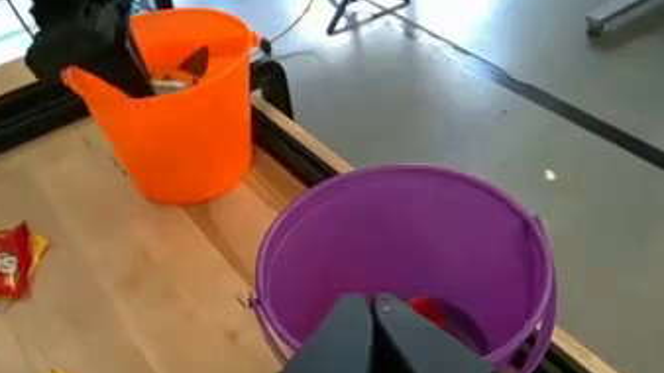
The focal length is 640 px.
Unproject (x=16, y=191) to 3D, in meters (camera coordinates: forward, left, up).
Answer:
(0.569, 0.287, -0.005)

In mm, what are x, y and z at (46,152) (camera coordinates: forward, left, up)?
(611, 278, 33)

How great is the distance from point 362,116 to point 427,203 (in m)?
1.779

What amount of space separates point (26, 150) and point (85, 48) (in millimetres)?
229

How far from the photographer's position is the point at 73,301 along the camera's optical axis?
465 mm

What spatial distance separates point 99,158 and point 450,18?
220.3cm

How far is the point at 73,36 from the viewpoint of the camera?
1.414ft

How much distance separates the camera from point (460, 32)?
249.9cm

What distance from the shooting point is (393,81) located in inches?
89.39

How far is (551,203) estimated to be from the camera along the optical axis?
1738mm

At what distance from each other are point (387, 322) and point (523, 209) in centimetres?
26.6

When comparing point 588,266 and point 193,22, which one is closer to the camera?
point 193,22

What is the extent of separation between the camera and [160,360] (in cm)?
42.0

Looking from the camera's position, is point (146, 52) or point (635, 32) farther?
point (635, 32)

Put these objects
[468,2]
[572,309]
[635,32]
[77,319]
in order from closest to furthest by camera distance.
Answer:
[77,319] → [572,309] → [635,32] → [468,2]

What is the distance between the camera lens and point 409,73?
2308mm

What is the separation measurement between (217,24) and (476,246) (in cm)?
30.9

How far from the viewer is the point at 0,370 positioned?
0.423 metres

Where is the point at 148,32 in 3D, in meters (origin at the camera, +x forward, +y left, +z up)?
(0.560, 0.162, 0.135)

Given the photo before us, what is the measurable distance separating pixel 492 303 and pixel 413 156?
5.161 feet

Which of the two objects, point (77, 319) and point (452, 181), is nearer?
point (452, 181)

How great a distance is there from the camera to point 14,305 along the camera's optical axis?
1.526 ft

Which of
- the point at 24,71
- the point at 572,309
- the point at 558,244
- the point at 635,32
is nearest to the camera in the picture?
the point at 24,71
